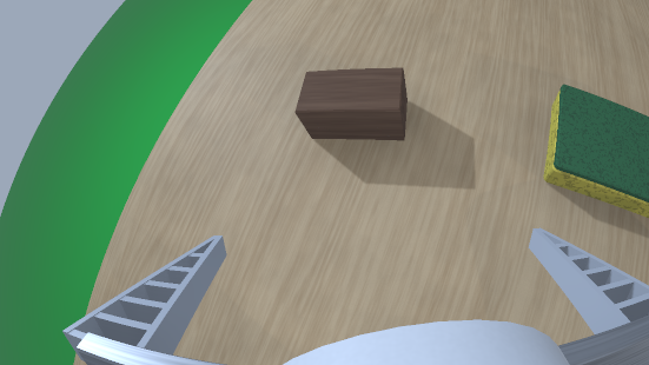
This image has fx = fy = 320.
Looking down the gripper's axis, how far ahead of the tips is the sponge at pixel (611, 154)?
(A) 78 mm
(B) 360 mm
(C) 167 mm
(D) 36 mm
A
Looking down the gripper's axis, how far ahead of the tips is the block at pixel (353, 103)?
(A) 61 mm
(B) 132 mm
(C) 90 mm
B
Which way is the sponge at pixel (611, 154) from the gripper, left or right?
(A) left
(B) right
B
pointing line of jaws within 50 mm of the block at pixel (353, 103)
(A) Yes
(B) No
A
